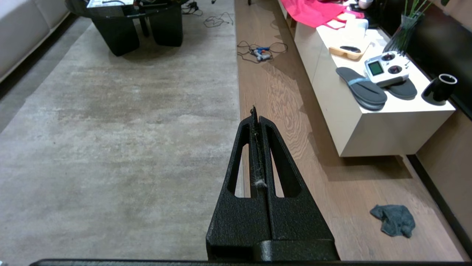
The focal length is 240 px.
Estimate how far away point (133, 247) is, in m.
0.991
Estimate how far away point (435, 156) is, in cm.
109.8
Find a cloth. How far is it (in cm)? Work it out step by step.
Location: (394, 219)
Endpoints: (391, 236), (393, 204)
Size in the image = sqrt((393 - 391)^2 + (236 - 204)^2) = 32 px
Physical size ≈ 13.4 cm
Depth = focal length * physical size / size in the image = 240 * 13.4 / 32 = 100.5 cm
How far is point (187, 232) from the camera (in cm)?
102.5
